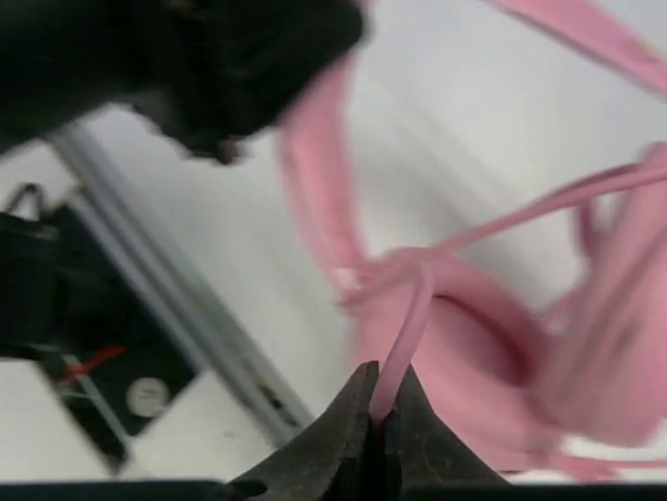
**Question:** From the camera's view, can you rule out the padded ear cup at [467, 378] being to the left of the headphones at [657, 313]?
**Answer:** no

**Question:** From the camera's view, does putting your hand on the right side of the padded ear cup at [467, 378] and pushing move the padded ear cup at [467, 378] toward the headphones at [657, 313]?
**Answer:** no

